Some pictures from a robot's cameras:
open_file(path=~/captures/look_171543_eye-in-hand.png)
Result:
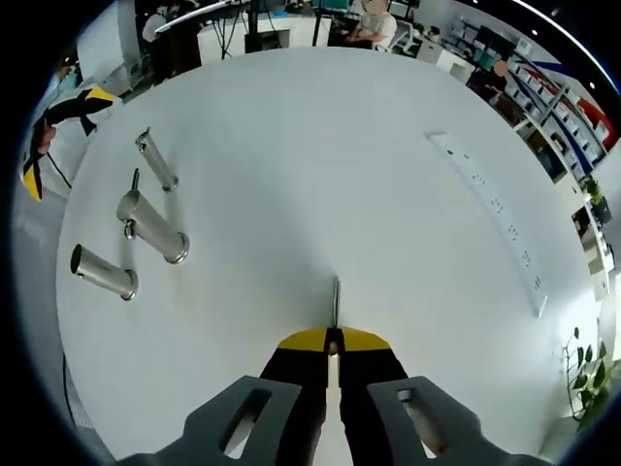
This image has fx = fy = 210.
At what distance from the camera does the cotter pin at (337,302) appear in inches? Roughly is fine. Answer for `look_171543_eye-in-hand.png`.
5 inches.
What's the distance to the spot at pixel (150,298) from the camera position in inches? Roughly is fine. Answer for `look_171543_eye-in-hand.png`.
4 inches.
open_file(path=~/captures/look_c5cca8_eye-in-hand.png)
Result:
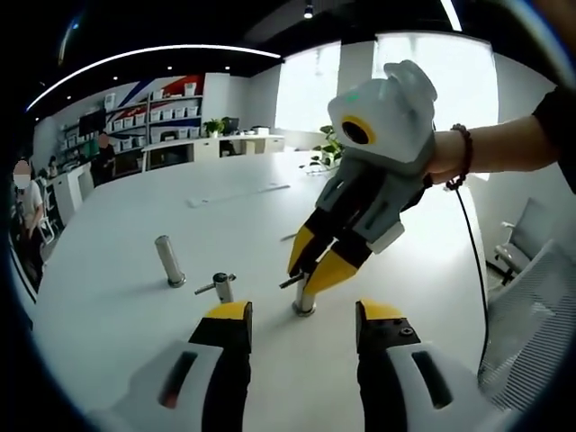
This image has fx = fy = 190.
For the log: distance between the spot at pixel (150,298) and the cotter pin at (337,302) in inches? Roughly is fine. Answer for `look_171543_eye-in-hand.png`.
6 inches.
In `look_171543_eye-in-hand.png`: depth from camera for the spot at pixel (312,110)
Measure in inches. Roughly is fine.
9 inches.
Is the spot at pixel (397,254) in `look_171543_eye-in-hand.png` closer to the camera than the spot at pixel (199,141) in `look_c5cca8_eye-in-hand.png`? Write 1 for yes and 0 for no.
1
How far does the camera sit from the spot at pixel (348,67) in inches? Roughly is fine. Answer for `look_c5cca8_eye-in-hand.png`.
90 inches.
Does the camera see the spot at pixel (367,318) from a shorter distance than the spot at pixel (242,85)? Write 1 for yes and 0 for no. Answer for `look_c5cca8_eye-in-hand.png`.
1
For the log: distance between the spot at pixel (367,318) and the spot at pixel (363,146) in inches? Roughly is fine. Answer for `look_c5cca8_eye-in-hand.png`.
5 inches.
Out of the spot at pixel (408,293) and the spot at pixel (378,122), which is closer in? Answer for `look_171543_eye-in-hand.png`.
The spot at pixel (408,293).
